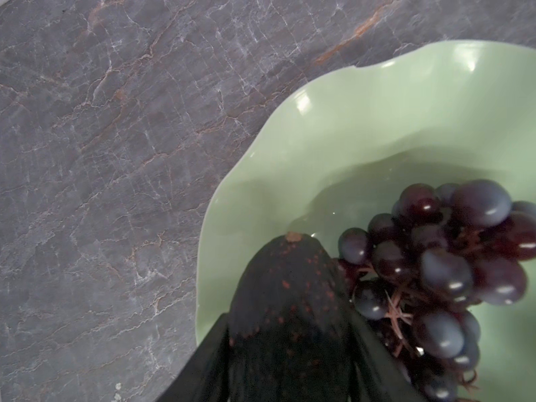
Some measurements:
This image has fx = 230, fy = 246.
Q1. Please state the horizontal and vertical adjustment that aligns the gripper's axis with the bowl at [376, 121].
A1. The sideways and vertical offset from the gripper's axis to the bowl at [376, 121] is 50 mm to the right and 68 mm up.

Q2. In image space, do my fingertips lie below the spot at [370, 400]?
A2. No.

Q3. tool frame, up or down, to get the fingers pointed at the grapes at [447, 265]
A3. In gripper coordinates, the vertical direction toward the grapes at [447, 265] is up.

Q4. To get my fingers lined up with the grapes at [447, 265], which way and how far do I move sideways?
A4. 65 mm to the right, more or less.

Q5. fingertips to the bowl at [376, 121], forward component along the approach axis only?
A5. Approx. 61 mm.

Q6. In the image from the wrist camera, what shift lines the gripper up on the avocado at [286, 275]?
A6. It needs 2 mm to the right and 34 mm up.

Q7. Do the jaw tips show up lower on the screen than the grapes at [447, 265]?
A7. Yes.

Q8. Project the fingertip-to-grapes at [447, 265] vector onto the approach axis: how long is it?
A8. Approximately 6 mm.

